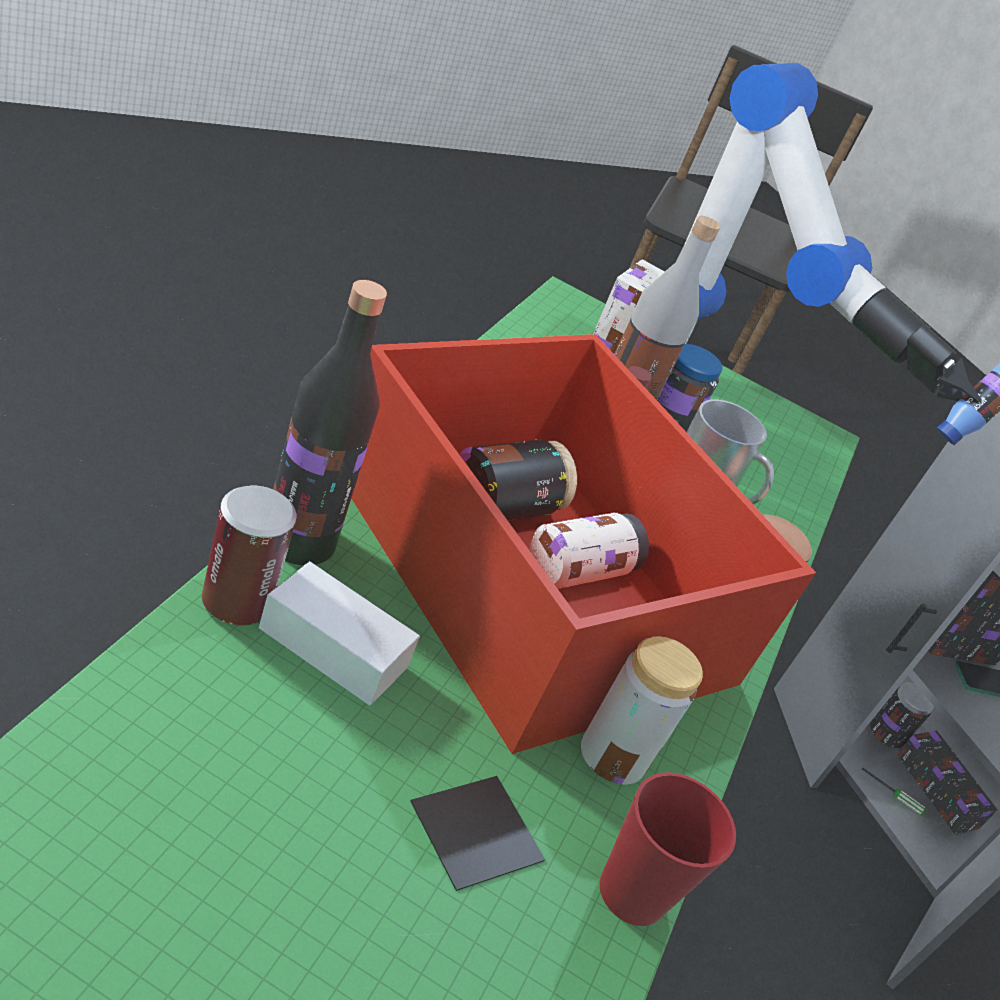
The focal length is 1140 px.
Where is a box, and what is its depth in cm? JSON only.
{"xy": [338, 632], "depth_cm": 102.3}
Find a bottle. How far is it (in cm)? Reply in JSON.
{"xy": [331, 431], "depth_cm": 103.5}
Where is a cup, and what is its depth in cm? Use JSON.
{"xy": [680, 830], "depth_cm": 95.7}
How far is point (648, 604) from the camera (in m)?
0.993
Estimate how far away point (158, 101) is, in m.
3.570
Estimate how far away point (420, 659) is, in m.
1.094
